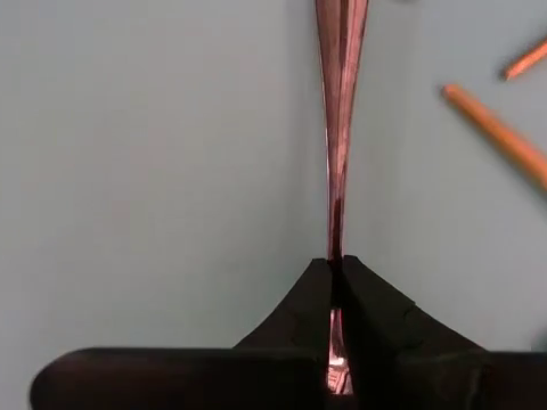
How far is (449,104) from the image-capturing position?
120 mm

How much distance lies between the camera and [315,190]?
4.54 inches

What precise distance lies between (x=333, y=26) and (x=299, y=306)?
0.084m

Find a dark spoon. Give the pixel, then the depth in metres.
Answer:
[336, 125], 0.111 metres

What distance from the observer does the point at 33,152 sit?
0.362 feet

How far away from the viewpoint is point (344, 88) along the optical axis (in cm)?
11.0

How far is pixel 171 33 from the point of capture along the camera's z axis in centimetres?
11.5

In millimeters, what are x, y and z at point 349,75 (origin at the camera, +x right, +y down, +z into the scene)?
(23, -39, 111)

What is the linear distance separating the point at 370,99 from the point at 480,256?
2.51 inches

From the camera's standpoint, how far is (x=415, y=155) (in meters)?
0.118

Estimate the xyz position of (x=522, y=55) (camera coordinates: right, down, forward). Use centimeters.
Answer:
(8.7, -5.2, 12.3)

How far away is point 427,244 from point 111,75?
111 millimetres

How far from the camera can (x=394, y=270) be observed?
116mm

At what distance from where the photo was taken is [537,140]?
12.2cm

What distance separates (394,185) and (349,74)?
37 millimetres
